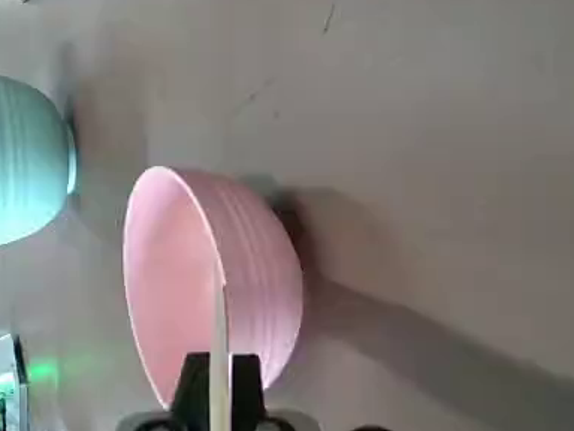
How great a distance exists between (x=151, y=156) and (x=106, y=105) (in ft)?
0.410

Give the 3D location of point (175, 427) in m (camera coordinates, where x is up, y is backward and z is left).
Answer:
(-0.041, -0.114, 0.022)

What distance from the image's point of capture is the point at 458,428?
8.03 inches

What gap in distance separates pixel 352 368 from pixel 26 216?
459mm

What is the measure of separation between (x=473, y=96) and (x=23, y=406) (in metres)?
1.198

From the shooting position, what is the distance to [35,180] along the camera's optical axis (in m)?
0.581

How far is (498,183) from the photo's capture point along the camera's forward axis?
179 mm

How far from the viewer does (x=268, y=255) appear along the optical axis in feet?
0.784

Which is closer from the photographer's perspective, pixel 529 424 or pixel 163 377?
pixel 529 424

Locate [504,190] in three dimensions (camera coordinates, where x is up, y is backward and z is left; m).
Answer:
(0.008, -0.178, -0.066)

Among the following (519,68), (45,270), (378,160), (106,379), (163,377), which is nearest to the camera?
(519,68)

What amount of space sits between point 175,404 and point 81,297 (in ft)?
1.952

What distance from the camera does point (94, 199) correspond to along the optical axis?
586 millimetres

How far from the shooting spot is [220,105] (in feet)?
1.083

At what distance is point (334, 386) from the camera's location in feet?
0.861

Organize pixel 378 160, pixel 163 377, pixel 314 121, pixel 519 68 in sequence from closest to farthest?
pixel 519 68 → pixel 378 160 → pixel 314 121 → pixel 163 377

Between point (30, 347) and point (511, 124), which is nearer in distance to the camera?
point (511, 124)

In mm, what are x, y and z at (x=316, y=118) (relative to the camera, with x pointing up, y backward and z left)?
(43, -253, -13)

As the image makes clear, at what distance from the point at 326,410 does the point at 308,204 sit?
9.4 centimetres

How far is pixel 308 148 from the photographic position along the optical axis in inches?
10.26

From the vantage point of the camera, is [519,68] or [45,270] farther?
[45,270]

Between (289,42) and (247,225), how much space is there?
0.090m

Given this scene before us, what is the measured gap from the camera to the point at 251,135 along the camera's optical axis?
30.1cm
